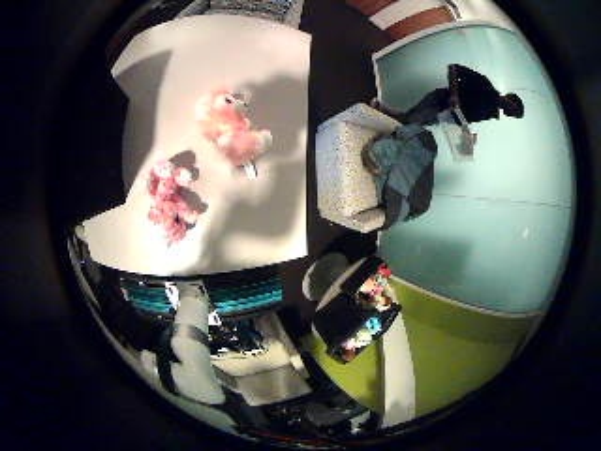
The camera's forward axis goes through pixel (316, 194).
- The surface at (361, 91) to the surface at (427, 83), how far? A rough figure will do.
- about 0.9 metres
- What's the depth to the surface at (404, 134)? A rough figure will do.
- about 1.0 metres
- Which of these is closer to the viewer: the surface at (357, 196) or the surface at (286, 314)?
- the surface at (357, 196)
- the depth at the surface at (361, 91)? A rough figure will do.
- about 1.7 metres
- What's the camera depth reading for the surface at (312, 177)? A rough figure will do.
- about 1.3 metres
